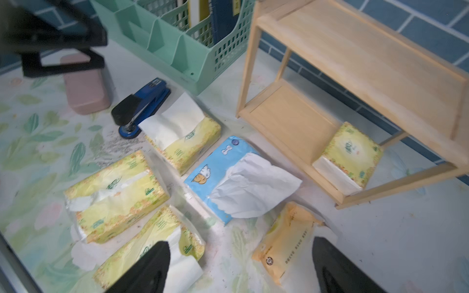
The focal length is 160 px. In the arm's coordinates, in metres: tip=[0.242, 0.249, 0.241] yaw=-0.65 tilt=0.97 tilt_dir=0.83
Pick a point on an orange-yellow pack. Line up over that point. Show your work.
Orange-yellow pack: at (286, 240)
Where the gripper would land: (221, 247)
Error right in the image ≈ 0.109 m
Error up in the image ≈ 0.010 m
Image right, in the arm's axes = (cos(yaw), sin(yaw)) = (cos(-0.65), sin(-0.65)) = (0.796, -0.605)
Image up, in the arm's axes = (-sin(yaw), cos(yaw)) = (0.605, 0.796)
Move = error right × image right + error up × image up = 0.109 × (0.796, -0.605) + 0.010 × (0.605, 0.796) = (0.093, -0.058) m
Goal = tip + move = (0.242, 0.249) + (0.093, -0.058) = (0.335, 0.191) m
Length of the move = √(0.093² + (-0.058)²) = 0.110 m
Already lined up (within 0.02 m)? 0.110 ≥ 0.02, so no
